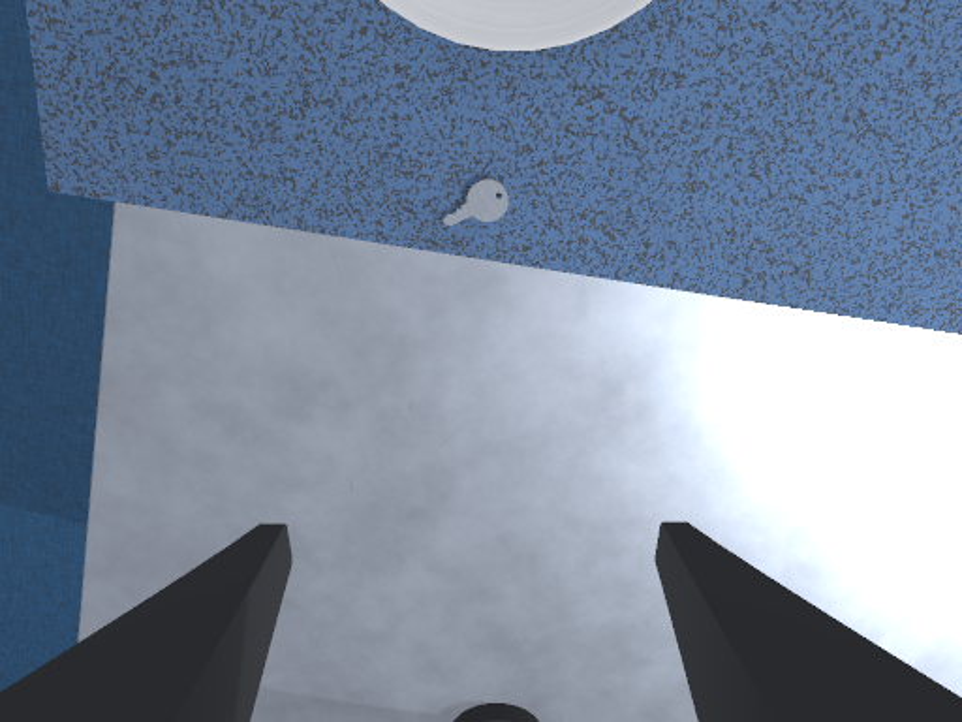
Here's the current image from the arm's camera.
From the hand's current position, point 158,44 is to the left.
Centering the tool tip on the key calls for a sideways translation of 5 millimetres right.
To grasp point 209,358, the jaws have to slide left.
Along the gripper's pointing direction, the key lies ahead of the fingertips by 292 millimetres.
